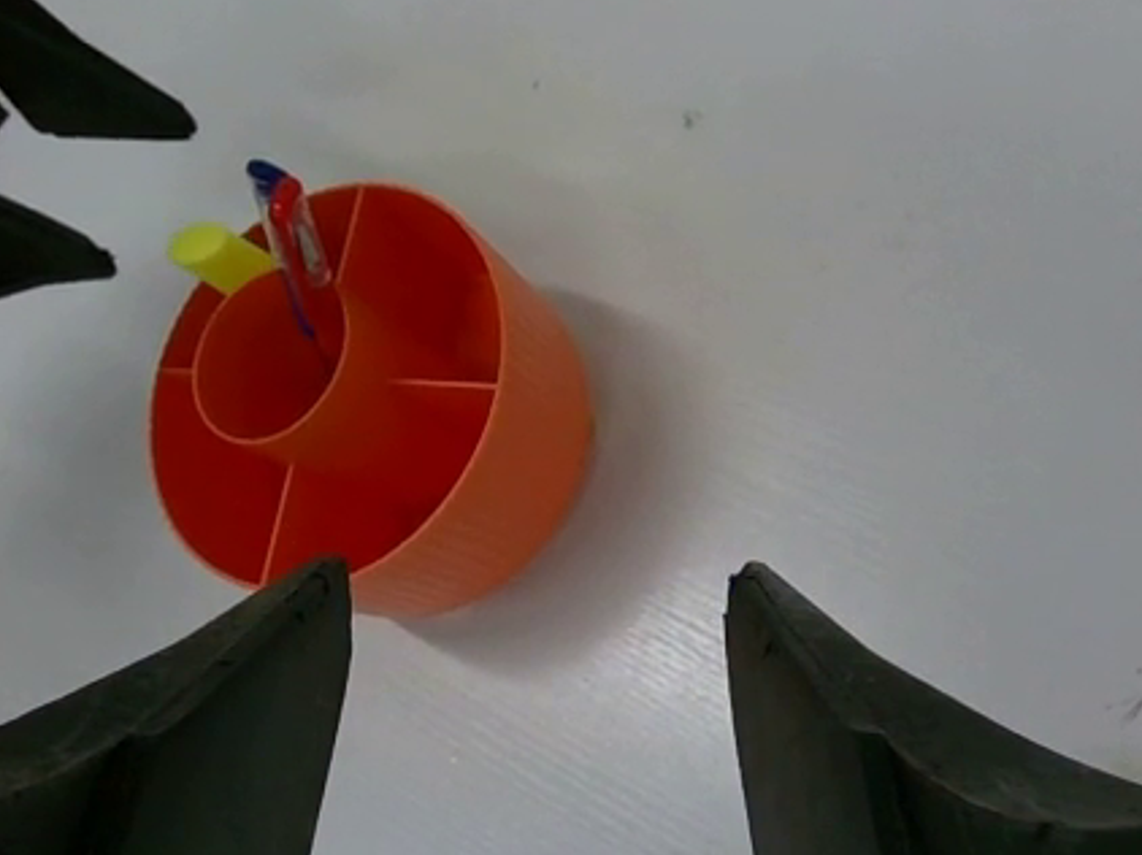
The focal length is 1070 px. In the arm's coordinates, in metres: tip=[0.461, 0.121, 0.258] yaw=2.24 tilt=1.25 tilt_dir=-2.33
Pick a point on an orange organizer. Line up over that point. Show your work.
Orange organizer: pixel (409, 447)
Going straight down, the gripper lands at: (838, 731)
Offset right in the image ≈ -0.126 m
Offset up in the image ≈ 0.092 m
Image right, in the arm's axes = (cos(yaw), sin(yaw)) = (cos(2.24), sin(2.24)) = (-0.620, 0.784)
Image up, in the arm's axes = (-sin(yaw), cos(yaw)) = (-0.784, -0.620)
Move = offset right × image right + offset up × image up = -0.126 × (-0.620, 0.784) + 0.092 × (-0.784, -0.620) = (0.006, -0.156) m
Goal = tip + move = (0.461, 0.121) + (0.006, -0.156) = (0.467, -0.035) m
Distance to move = √(0.006² + (-0.156)²) = 0.156 m
Already lined up (within 0.02 m)? 0.156 ≥ 0.02, so no
